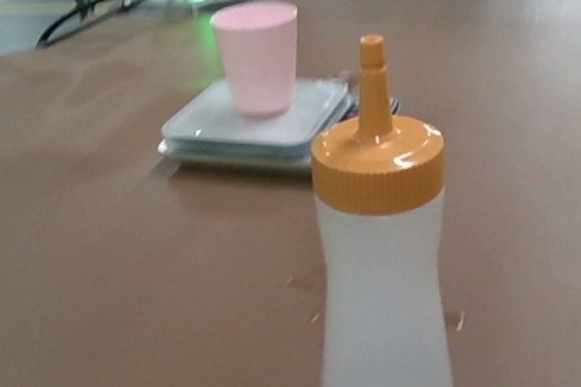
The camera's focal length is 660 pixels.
Prompt: With only the camera's flash as light, would the cup receive more flash light than the bottle at (379, 163)?
Response: no

Prompt: In a depth map where nearer surfaces are rendered brighter, which of the cup or the bottle at (379, 163) would appear brighter?
Response: the bottle

Prompt: If x increases rightward in the image, is the image x of the cup minus the image x of the bottle at (379, 163) negative or positive?
Response: negative

Prompt: Rotate the picture so its left edge becomes the top. Is the bottle at (379, 163) now below or above the cup?
Response: below

Prompt: If a printer prints this photo starting from its bottom edge, which of the bottle at (379, 163) or the cup gets printed first?
Response: the bottle

